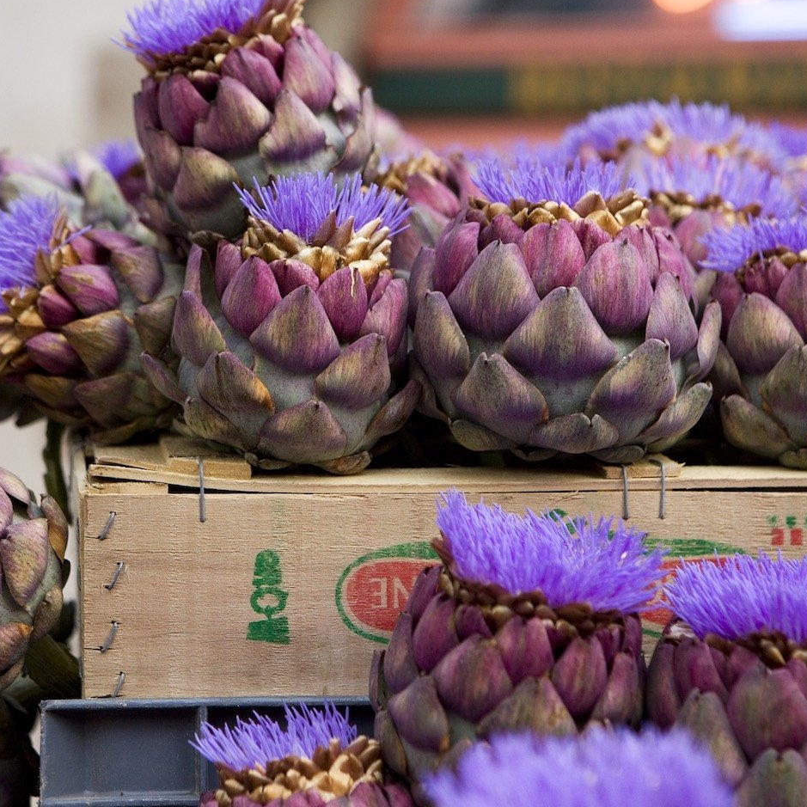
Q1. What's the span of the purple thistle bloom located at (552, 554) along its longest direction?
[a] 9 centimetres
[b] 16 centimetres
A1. [a] 9 centimetres

